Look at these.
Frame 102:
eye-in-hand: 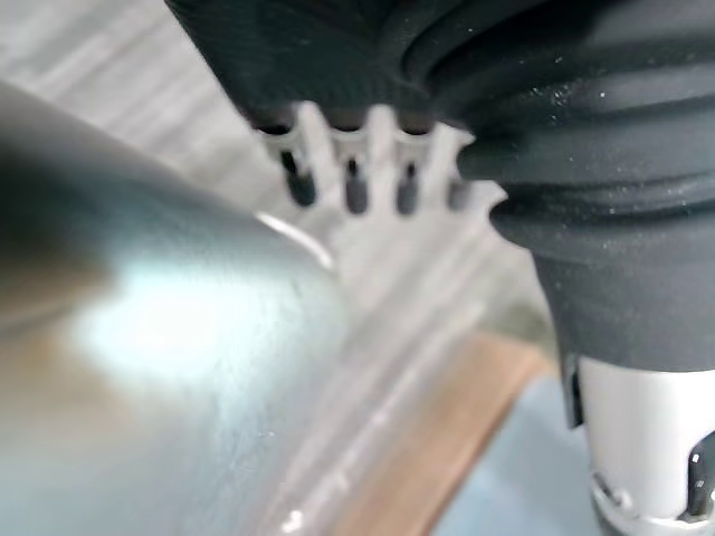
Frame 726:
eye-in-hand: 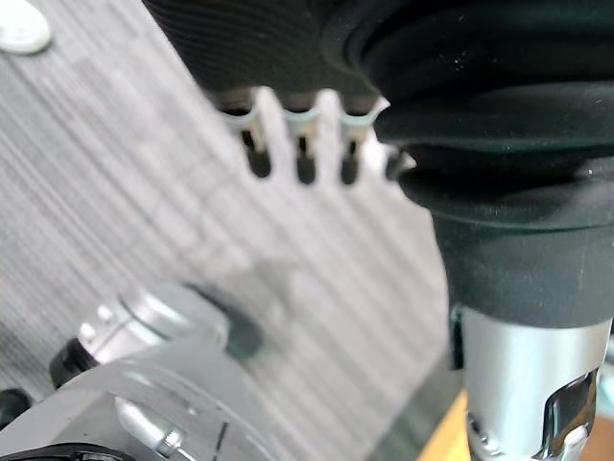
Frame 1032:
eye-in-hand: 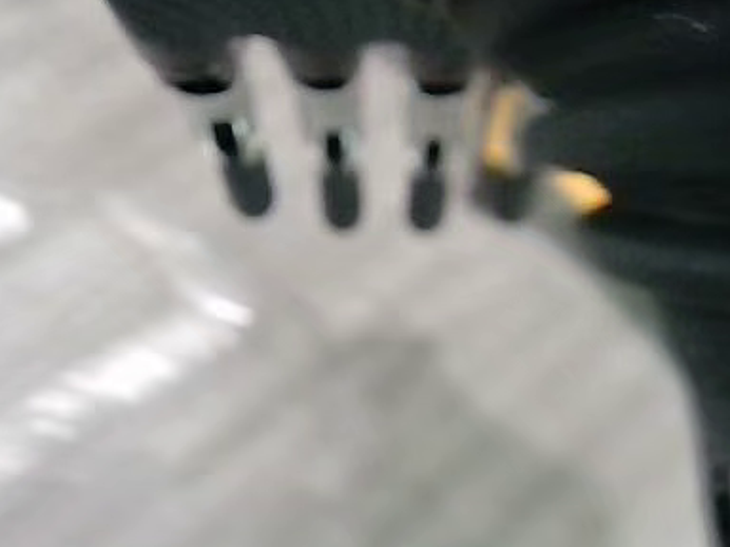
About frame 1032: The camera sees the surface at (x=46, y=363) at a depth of sixty-three centimetres.
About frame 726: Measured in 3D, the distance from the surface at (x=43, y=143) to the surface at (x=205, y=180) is twenty-seven centimetres.
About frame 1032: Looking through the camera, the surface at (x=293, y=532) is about fifty-six centimetres away.
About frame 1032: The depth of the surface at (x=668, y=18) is nine centimetres.
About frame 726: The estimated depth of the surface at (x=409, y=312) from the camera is sixty-nine centimetres.
